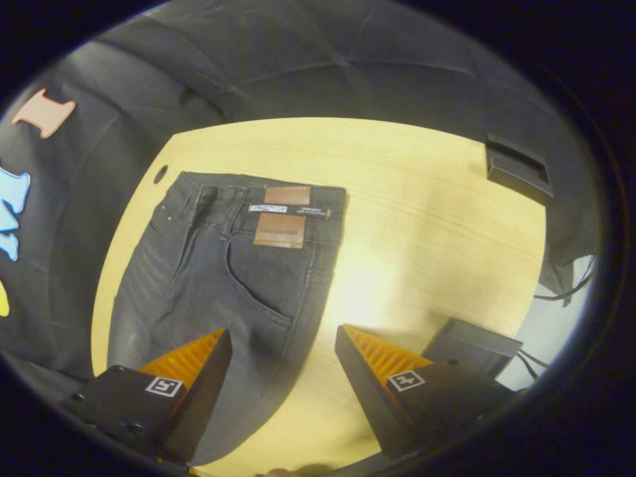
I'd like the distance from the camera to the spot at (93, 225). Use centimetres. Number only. 42.8
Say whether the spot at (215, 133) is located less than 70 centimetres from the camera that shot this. yes
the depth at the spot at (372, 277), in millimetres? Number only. 164
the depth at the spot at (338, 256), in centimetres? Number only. 18.0
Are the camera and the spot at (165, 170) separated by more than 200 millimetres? yes
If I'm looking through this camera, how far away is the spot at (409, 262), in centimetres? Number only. 15.8
